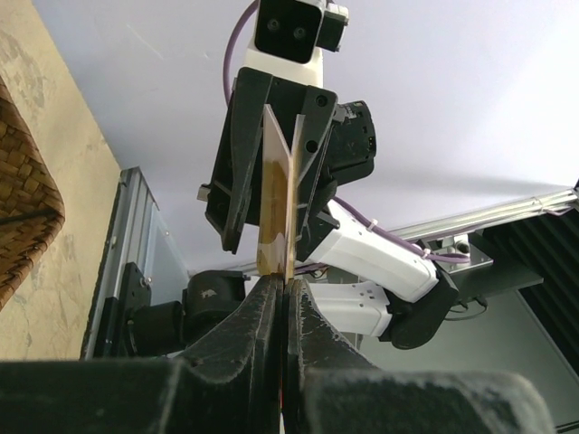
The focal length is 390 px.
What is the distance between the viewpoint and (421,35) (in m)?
0.592

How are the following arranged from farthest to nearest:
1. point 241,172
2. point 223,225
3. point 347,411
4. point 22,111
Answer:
point 22,111
point 223,225
point 241,172
point 347,411

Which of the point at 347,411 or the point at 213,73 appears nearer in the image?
the point at 347,411

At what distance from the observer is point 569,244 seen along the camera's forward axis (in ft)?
8.587

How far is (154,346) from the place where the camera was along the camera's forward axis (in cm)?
47.0

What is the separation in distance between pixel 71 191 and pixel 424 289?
0.430 meters

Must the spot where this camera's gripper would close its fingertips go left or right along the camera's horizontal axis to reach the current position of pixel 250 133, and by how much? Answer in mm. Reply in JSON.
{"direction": "left", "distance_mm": 22}

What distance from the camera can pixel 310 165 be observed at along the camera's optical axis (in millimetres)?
268

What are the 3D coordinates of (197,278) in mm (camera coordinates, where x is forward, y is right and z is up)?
(492, -114, -78)

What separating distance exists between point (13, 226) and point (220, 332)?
235 millimetres

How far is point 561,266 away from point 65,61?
3136mm

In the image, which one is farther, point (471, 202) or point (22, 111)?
point (471, 202)

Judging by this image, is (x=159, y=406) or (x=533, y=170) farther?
(x=533, y=170)

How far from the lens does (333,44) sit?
27.6 centimetres

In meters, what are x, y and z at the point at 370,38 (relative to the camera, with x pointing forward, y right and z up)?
(0.583, 0.123, 0.269)

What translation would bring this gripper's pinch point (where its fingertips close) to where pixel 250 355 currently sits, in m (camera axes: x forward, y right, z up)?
(-0.074, -0.006, -0.001)

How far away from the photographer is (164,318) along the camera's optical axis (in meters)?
0.474

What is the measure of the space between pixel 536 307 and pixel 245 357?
11.261 feet

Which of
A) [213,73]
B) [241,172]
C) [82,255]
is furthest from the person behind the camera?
[213,73]

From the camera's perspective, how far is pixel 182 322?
473mm

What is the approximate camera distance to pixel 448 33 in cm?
59.6

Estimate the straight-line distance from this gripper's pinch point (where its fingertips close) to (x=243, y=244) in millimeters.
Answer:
692

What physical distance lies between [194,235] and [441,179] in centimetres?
52.0

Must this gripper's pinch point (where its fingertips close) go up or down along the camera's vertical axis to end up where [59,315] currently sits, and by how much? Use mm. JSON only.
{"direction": "down", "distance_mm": 66}

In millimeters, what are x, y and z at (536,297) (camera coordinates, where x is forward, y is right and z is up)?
(2861, 1873, -615)

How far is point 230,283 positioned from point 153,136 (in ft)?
0.965

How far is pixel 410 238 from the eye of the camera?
0.872 metres
